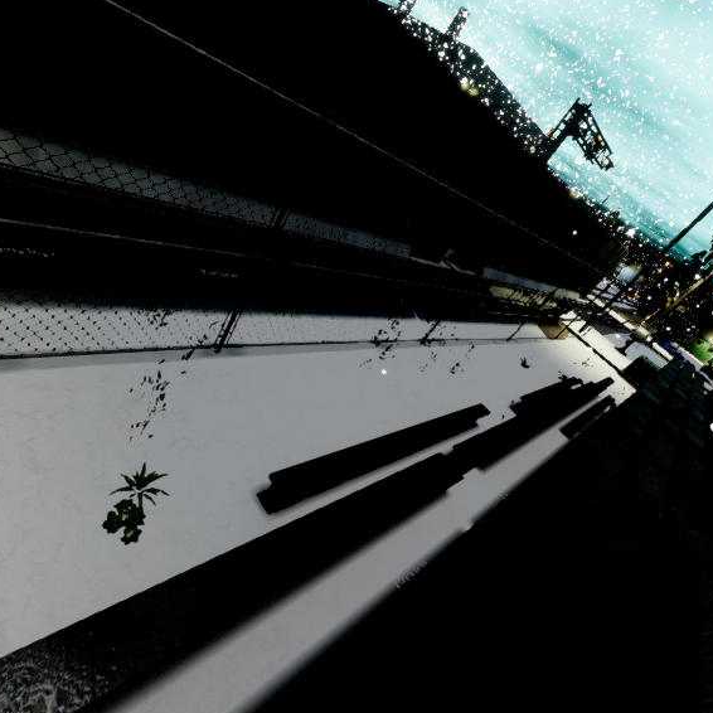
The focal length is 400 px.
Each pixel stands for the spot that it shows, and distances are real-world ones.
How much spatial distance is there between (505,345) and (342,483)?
31.3 feet

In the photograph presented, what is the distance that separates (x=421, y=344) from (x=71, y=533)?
24.3ft

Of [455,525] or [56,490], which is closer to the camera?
[56,490]

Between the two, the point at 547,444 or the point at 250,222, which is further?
the point at 547,444

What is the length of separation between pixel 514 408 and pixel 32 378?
8650 mm

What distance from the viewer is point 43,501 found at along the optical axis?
9.94 feet

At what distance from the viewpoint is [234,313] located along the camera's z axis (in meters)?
5.01

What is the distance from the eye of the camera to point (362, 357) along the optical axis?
7388 mm

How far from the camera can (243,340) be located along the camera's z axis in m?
5.75

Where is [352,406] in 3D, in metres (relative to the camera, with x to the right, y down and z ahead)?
(-0.07, 0.76, 6.09)

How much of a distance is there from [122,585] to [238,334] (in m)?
3.44

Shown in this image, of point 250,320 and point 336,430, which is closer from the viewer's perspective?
point 336,430

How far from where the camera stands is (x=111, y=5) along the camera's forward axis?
242cm

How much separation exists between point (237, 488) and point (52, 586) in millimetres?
1617

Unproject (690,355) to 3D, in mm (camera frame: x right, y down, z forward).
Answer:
(44360, -50, 54692)

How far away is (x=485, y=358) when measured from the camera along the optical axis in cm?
1093

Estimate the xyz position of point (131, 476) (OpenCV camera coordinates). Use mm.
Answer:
(-2004, 1073, 3532)

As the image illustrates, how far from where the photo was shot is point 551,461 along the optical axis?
765 cm

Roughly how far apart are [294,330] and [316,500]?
3015 mm

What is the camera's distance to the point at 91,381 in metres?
4.03

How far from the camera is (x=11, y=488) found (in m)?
2.99

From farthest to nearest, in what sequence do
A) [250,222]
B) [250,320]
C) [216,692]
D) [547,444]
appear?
[547,444]
[250,320]
[250,222]
[216,692]

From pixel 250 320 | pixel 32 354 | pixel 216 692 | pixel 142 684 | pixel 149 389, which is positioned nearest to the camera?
pixel 142 684
